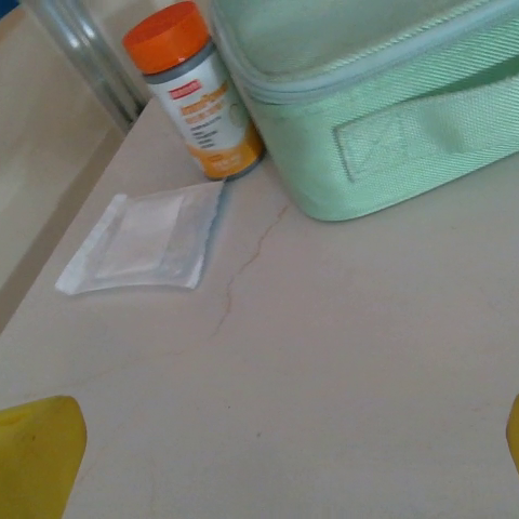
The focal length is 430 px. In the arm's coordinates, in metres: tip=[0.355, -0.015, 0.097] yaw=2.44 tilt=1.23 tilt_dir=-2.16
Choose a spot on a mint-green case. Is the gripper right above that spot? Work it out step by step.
Mint-green case: pixel (381, 100)
Where the gripper would land: (367, 508)
Error right in the image ~ 0.040 m
Error up in the image ~ 0.140 m
Image right, in the arm's axes = (cos(yaw), sin(yaw)) = (cos(2.44), sin(2.44)) = (-0.764, 0.645)
Image up, in the arm's axes = (-sin(yaw), cos(yaw)) = (-0.645, -0.764)
Move = error right * image right + error up * image up = 0.040 * (-0.764, 0.645) + 0.140 * (-0.645, -0.764) = (-0.121, -0.081) m
Target = tip + move = (0.355, -0.015) + (-0.121, -0.081) = (0.234, -0.096) m
Length of the move = sqrt((-0.121)**2 + (-0.081)**2) = 0.146 m
Lined up (within 0.02 m)? 0.146 >= 0.02, so no
